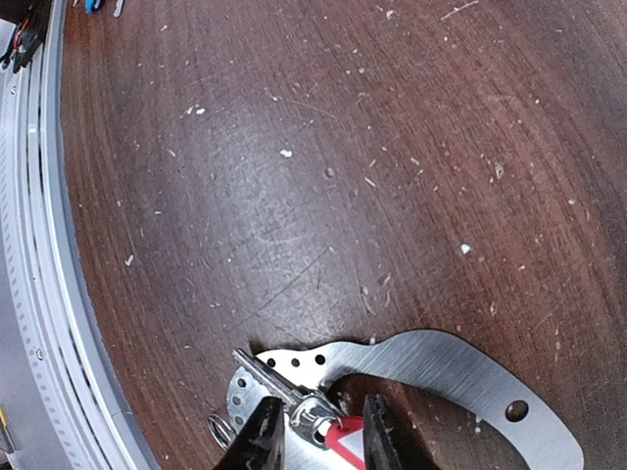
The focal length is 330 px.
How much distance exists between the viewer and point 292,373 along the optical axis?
12.0 cm

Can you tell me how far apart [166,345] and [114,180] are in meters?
0.093

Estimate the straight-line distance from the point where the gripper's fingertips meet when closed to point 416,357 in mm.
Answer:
37

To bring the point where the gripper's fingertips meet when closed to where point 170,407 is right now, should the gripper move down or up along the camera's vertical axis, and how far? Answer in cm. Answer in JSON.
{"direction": "down", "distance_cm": 3.7}

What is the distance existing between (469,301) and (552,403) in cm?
5.3

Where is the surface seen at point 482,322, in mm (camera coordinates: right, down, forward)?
(54, 30, 98)

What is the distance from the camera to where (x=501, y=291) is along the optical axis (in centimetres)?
9.6

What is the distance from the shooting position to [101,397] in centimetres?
17.0

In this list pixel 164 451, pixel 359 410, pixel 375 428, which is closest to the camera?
pixel 375 428

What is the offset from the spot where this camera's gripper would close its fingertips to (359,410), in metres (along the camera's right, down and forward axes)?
(0.014, 0.012, 0.020)

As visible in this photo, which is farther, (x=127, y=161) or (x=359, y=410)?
(x=127, y=161)

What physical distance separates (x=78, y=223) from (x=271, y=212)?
14.3 cm

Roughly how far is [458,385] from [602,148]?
0.317 ft

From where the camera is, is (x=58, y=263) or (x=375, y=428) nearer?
(x=375, y=428)

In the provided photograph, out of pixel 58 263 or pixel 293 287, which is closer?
pixel 293 287

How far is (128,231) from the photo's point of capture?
0.505ft

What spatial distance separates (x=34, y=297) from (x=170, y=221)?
0.594 ft

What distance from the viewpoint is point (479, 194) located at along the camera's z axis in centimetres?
9.9

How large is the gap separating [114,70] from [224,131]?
111mm

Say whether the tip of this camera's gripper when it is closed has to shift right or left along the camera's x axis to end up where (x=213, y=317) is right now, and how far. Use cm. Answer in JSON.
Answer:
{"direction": "left", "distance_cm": 4.6}

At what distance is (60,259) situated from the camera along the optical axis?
184 mm

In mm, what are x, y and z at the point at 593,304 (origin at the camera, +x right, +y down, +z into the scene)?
(93, 24, 84)

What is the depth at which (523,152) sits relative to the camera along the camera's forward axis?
9.3cm

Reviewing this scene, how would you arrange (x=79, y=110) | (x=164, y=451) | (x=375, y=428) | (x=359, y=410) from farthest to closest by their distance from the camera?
(x=79, y=110), (x=164, y=451), (x=359, y=410), (x=375, y=428)

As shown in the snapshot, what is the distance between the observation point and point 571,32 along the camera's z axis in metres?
0.083

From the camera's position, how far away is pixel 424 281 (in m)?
0.105

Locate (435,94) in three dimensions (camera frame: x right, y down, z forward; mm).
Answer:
(40, -47, 103)
